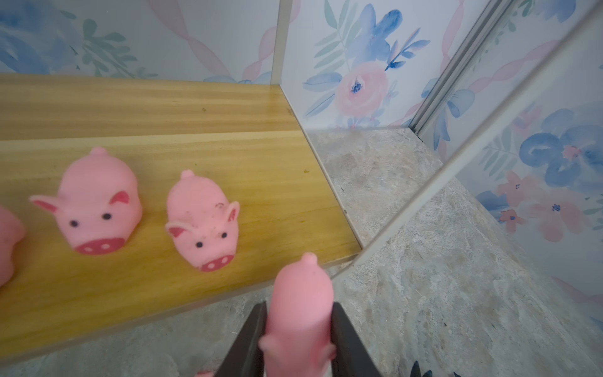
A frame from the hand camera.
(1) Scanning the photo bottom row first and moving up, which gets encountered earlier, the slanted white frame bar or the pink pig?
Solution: The pink pig
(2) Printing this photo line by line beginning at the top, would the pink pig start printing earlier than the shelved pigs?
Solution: No
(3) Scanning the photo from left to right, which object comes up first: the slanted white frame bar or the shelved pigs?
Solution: The shelved pigs
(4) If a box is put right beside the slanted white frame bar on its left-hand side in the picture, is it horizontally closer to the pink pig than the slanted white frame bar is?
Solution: Yes
